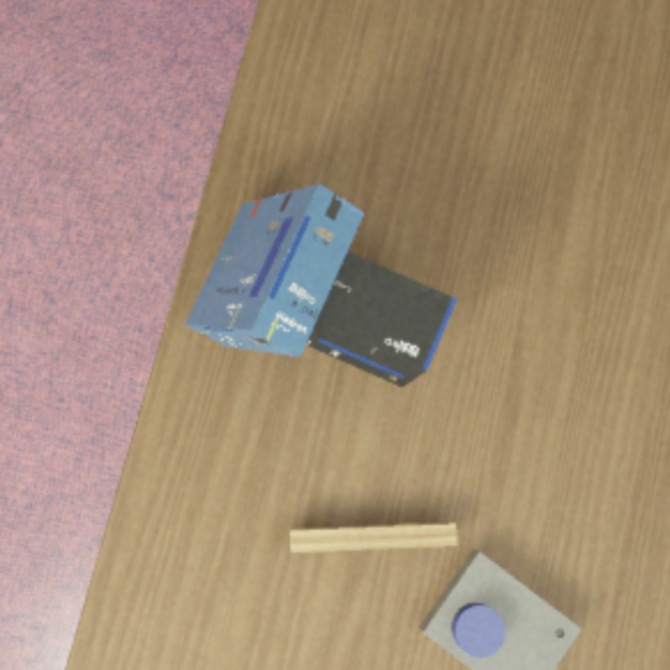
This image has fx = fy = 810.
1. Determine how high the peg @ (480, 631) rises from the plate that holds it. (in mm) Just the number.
15
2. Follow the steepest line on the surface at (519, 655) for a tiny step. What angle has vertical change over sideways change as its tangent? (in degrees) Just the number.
0
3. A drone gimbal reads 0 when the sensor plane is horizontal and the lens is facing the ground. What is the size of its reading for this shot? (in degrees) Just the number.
11
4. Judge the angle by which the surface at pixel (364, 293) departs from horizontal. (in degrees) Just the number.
0
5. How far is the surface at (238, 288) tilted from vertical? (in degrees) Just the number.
28
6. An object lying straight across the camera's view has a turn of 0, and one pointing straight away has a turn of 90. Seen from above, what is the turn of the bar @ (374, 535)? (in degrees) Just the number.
2
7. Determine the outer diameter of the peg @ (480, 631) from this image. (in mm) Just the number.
37
